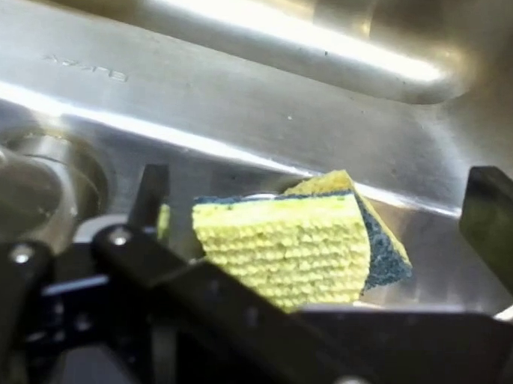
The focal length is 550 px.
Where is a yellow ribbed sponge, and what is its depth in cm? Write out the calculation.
Position in the image: (288, 242)
Edges: (207, 257), (370, 247)
Size in pixels = sqrt((370 - 207)**2 + (257 - 247)**2) = 163 px
True size ~ 6.6 cm
Distance = focal length * true size / size in pixels = 550 * 6.6 / 163 = 22.3 cm
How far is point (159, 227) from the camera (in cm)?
12.7
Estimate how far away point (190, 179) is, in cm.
25.4
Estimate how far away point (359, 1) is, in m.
0.333
